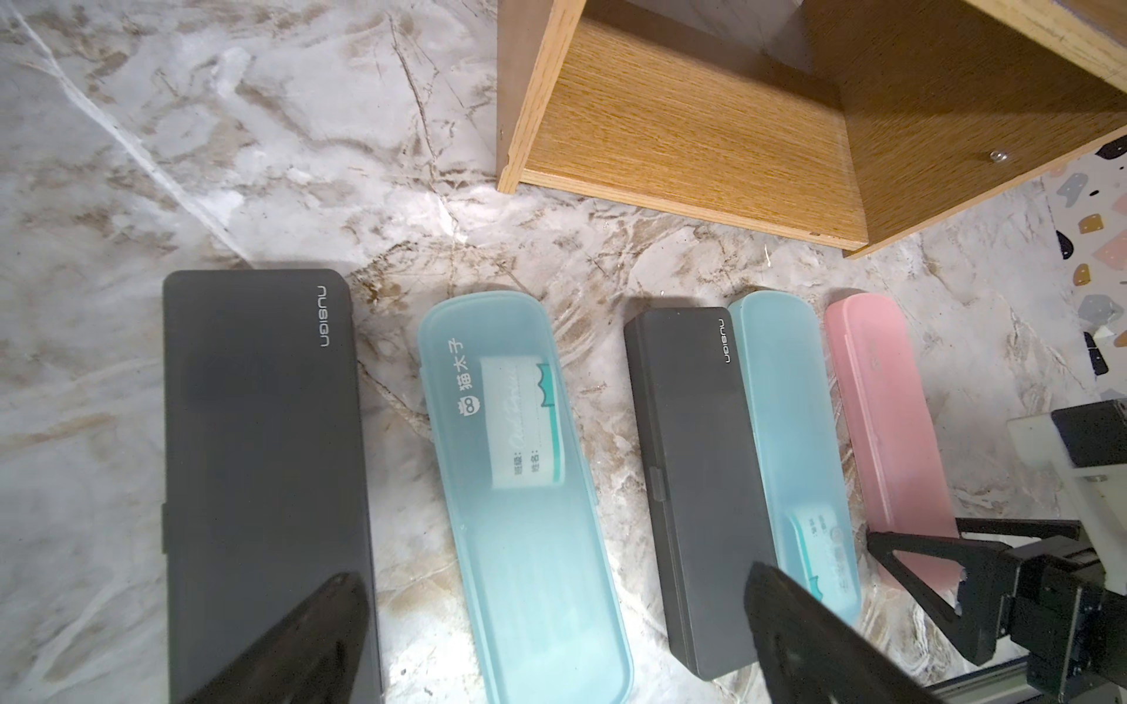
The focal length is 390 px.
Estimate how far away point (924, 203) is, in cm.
29.1
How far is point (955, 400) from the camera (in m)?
0.36
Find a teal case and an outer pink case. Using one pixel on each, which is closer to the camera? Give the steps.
Teal case: pixel (549, 634), depth ~ 19.5 cm
Outer pink case: pixel (866, 326), depth ~ 31.4 cm
Compare the depths: 19.5 < 31.4
Closer to the camera: teal case
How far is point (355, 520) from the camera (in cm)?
17.0
